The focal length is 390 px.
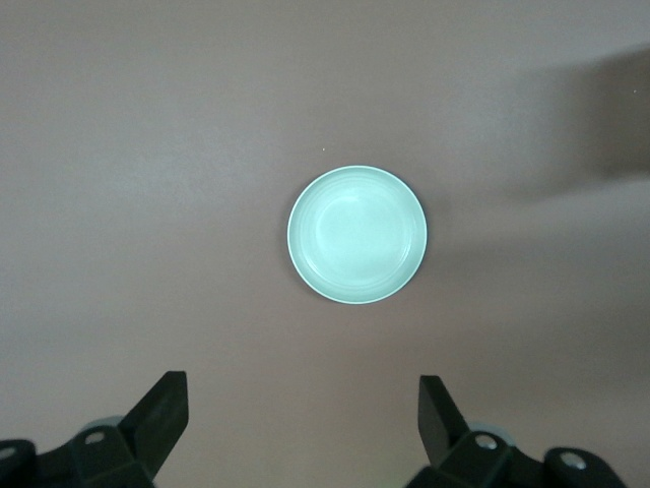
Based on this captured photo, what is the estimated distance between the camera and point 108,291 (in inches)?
22.09

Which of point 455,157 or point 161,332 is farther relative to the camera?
point 161,332

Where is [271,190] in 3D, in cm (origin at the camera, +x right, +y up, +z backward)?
(-7.6, 7.9, -53.4)

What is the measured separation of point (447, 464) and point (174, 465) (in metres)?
0.663

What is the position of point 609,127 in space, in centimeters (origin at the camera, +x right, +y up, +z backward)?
(36.0, 15.5, -50.0)

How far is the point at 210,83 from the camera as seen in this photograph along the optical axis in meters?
0.511

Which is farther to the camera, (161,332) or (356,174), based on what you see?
(161,332)

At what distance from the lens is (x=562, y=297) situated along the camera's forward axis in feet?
1.763

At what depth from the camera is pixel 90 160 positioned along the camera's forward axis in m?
0.533

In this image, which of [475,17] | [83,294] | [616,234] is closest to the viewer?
[475,17]

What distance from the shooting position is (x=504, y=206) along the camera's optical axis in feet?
1.706

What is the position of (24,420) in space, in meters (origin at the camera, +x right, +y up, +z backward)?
(-0.461, -0.260, -0.598)

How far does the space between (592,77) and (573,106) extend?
39 mm

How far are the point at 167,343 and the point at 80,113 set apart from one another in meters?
0.336

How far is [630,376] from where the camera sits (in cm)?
55.6

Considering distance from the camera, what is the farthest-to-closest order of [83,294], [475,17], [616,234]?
[83,294]
[616,234]
[475,17]

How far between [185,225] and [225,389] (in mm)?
247

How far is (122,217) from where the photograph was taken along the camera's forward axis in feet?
1.784

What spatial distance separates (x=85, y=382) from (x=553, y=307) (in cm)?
68.5

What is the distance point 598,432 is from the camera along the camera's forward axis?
569 millimetres

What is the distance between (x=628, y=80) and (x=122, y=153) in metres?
0.658

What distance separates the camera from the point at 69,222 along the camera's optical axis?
0.548 metres

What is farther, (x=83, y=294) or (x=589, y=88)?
(x=83, y=294)
